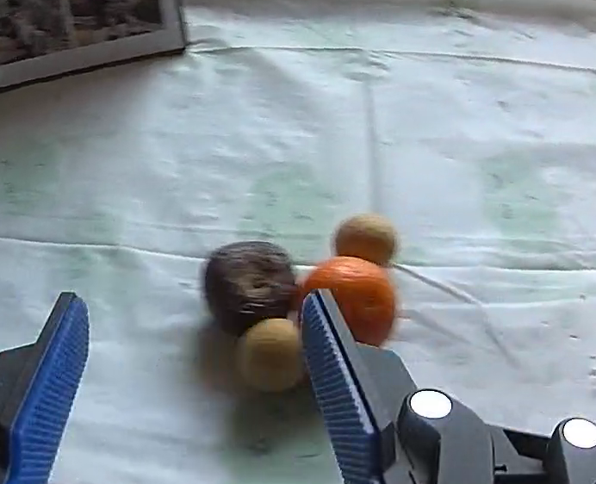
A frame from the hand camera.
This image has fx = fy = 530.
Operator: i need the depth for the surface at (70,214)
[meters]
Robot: 0.256 m.
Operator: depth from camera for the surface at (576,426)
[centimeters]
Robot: 7.8 cm.
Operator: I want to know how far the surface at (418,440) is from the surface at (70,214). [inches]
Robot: 9.0 in.
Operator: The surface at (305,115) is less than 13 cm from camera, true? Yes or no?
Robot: No.
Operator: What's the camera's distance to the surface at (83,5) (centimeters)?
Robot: 32.7 cm.
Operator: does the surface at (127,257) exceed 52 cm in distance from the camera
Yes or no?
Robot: No.
